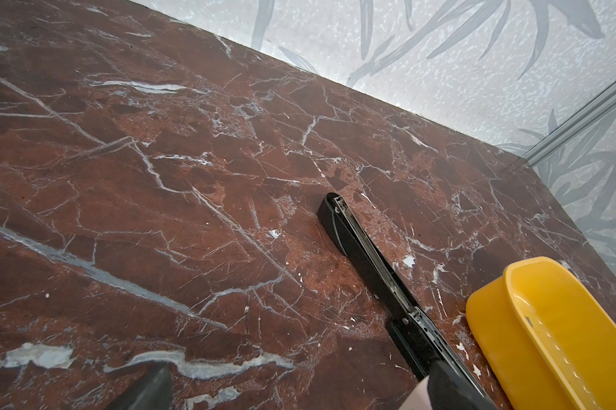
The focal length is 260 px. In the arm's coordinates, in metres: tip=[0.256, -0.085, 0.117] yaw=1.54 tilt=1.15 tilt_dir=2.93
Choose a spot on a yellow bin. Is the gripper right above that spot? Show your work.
Yellow bin: pixel (540, 345)
Going straight down, the gripper lands at: (234, 408)
Offset right in the image ≈ 0.253 m
Offset up in the image ≈ 0.044 m
Image right, in the arm's axes = (cos(yaw), sin(yaw)) = (cos(1.54), sin(1.54)) = (0.031, 1.000)
Image up, in the arm's axes = (-sin(yaw), cos(yaw)) = (-1.000, 0.031)
Move = offset right · image right + offset up · image up = 0.253 · (0.031, 1.000) + 0.044 · (-1.000, 0.031) = (-0.036, 0.254) m
Goal = tip + move = (0.256, -0.085) + (-0.036, 0.254) = (0.220, 0.169) m
Distance to move = √((-0.036)² + 0.254²) = 0.257 m
Lined up (within 0.02 m)? 0.257 ≥ 0.02, so no
